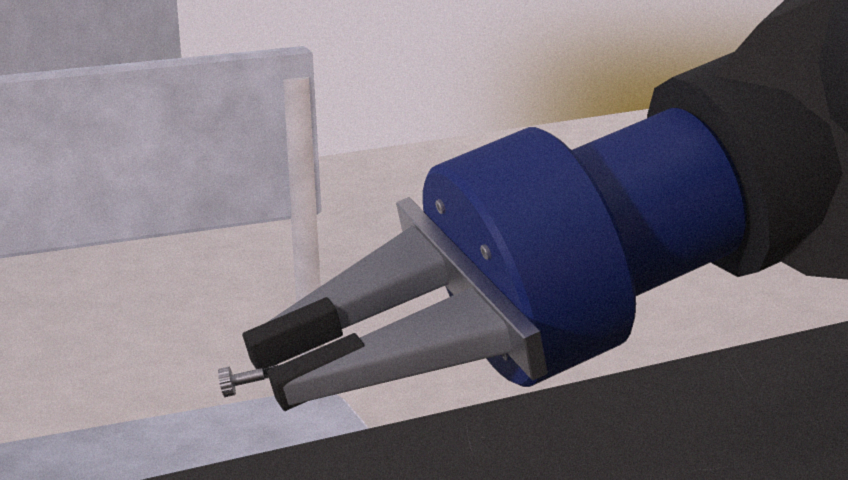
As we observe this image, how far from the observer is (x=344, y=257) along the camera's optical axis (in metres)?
3.71

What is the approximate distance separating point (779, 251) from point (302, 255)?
45.54 inches

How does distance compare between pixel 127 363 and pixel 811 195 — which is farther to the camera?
pixel 127 363

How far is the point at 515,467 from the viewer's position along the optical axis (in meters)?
0.81

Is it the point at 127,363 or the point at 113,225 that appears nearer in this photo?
the point at 113,225

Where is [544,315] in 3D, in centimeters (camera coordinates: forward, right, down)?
(48.8, 3.8, 2.4)

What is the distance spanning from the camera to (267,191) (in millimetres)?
1636

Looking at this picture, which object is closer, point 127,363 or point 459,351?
point 459,351

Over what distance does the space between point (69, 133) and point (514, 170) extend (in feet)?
3.67

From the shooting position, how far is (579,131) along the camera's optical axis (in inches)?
192.90

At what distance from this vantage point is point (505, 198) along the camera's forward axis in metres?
0.49

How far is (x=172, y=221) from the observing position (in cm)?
160.8

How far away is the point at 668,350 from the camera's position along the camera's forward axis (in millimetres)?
3057

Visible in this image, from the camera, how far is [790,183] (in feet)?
1.69

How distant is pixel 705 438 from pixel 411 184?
3527 mm

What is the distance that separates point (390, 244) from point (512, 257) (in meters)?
0.07

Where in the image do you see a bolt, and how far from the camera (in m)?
(239, 379), 0.498 m

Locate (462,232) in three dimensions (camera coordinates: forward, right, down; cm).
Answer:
(51.4, 1.3, -0.3)
